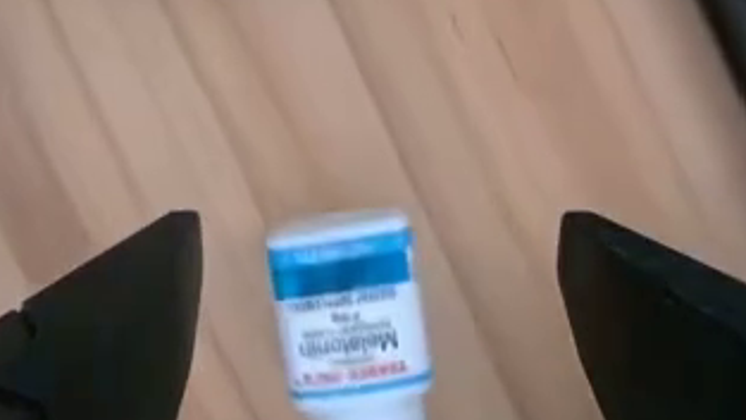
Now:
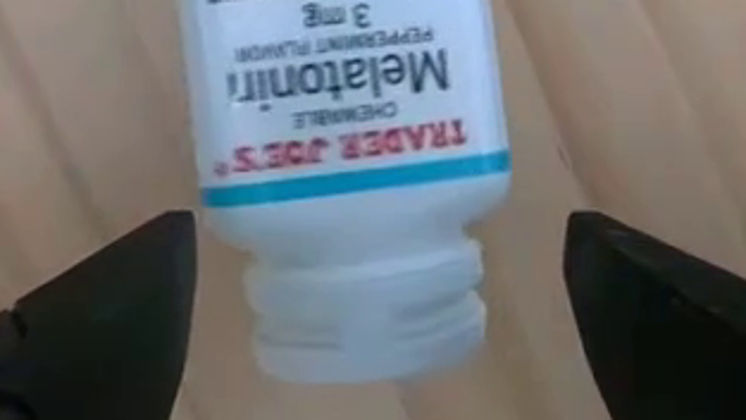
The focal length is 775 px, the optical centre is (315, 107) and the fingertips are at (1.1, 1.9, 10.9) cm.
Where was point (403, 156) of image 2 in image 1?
[378, 378]
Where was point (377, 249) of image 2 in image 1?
[370, 417]
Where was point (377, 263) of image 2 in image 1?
out of view
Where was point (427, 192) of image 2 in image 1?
[390, 393]
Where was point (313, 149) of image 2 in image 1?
[338, 375]
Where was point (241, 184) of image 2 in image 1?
[307, 390]
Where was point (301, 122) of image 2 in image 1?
[332, 364]
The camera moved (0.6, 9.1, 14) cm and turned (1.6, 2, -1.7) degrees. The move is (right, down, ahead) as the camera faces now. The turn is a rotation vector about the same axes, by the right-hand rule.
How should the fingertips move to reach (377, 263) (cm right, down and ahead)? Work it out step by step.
In image 1: out of view, so can't triangulate
Depth ~ 10.1 cm
Right of the camera = (x - centre x) * depth / focal length = (377 - 315) * 10.1 / 775 = 0.8 cm
Down from the camera = (y - centre y) * depth / focal length = (263 - 107) * 10.1 / 775 = 2.0 cm
From the fingertips = (right, down, depth) - fingertips = (0.8, 2.0, 10.1) - (1.1, 1.9, 10.9) = (-0.3, 0.1, -0.8) cm
If I closed now, would that point be between the fingertips? yes
